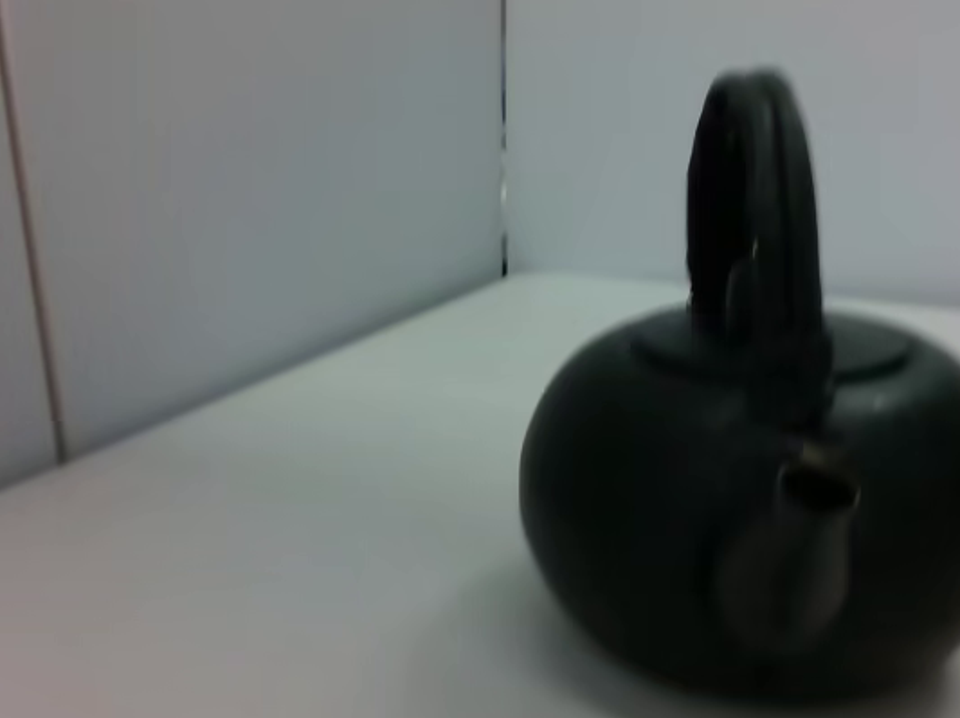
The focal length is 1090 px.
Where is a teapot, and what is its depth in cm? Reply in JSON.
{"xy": [679, 526], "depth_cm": 26.1}
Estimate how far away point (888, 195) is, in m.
0.67
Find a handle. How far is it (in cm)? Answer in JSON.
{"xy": [751, 216], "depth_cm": 25.5}
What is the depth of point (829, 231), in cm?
69.2
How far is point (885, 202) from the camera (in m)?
0.67
